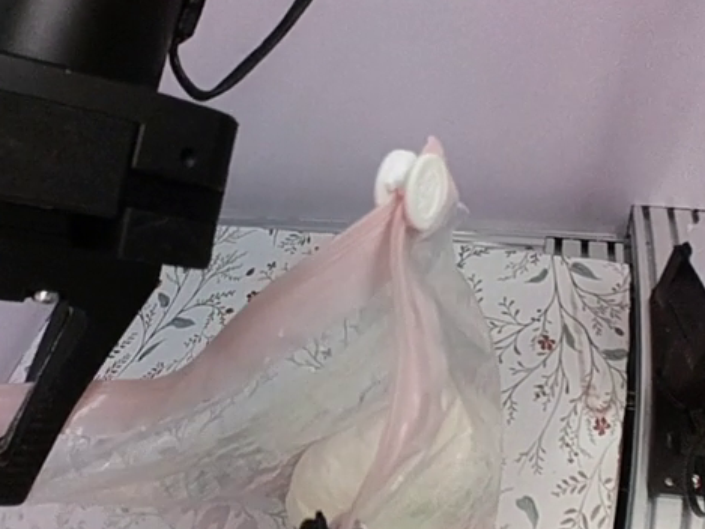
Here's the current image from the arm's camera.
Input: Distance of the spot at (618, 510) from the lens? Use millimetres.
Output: 320 mm
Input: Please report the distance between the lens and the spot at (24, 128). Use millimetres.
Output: 62 mm
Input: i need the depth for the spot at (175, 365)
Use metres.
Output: 0.519 m
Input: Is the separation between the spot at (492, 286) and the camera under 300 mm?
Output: No
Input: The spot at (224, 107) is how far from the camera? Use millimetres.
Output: 578 mm
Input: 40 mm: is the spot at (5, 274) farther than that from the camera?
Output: Yes
